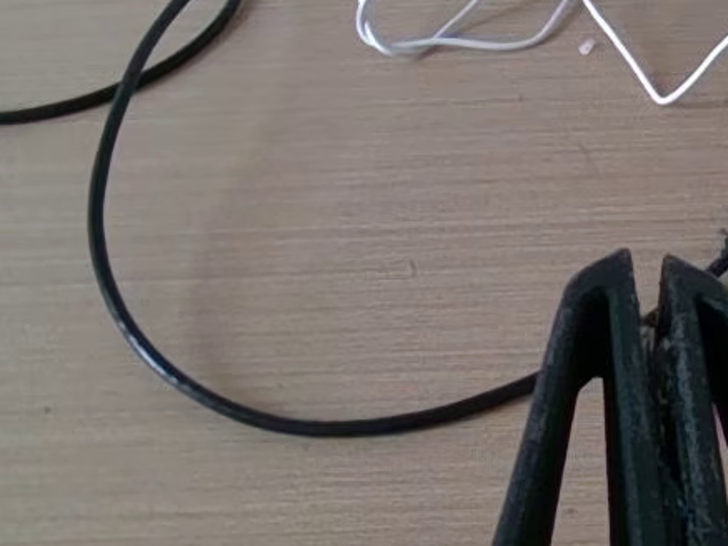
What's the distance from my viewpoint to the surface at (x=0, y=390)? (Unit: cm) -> I'd say 40.4 cm.
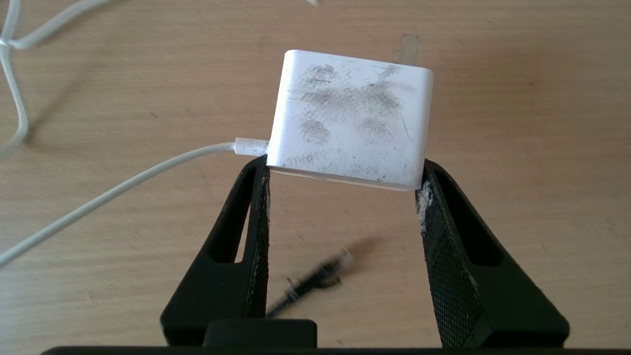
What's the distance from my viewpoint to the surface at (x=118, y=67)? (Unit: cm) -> I'd say 20.6 cm.
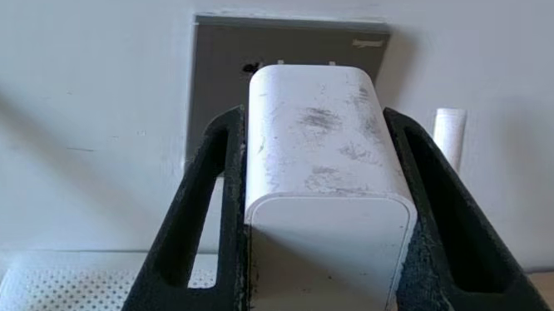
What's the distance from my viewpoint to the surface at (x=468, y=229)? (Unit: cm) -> I'd say 9.8 cm.
